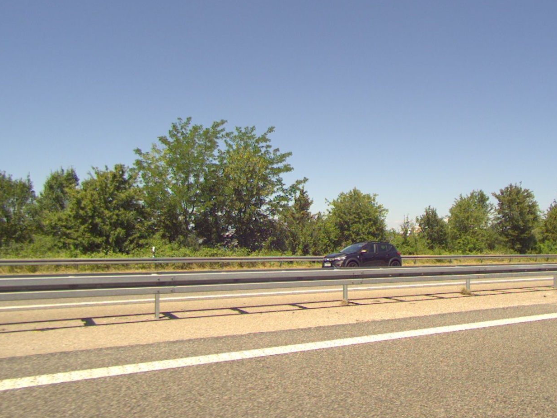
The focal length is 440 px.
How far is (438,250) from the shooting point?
37984mm

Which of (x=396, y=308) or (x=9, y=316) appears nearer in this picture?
(x=9, y=316)

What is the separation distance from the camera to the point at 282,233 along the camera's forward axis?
38.9m

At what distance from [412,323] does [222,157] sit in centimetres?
2874

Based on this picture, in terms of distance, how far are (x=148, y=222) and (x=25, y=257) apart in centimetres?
920

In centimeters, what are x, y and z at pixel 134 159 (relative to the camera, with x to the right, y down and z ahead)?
(-940, -311, 2977)

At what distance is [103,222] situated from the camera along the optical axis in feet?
96.2

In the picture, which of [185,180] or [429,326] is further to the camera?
[185,180]

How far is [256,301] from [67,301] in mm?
3981

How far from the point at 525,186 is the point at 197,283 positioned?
47234 mm

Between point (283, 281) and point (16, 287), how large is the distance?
4.32 m

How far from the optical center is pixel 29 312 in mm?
7839

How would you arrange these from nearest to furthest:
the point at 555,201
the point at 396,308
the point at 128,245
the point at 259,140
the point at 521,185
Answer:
the point at 396,308 < the point at 128,245 < the point at 259,140 < the point at 521,185 < the point at 555,201

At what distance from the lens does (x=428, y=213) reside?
43.5m

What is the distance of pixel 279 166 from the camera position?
3384 centimetres

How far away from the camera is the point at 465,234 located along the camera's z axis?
44.1 meters

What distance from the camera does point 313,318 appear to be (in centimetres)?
744

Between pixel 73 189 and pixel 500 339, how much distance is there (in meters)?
28.3

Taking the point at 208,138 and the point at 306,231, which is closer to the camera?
the point at 208,138

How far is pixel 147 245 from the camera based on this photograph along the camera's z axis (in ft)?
95.2

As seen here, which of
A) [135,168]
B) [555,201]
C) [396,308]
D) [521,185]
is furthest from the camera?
[555,201]

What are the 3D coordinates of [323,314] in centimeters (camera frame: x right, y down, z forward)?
(81, 181, 782)

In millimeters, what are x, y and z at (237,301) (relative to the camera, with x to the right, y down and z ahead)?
(-856, 1854, 9278)
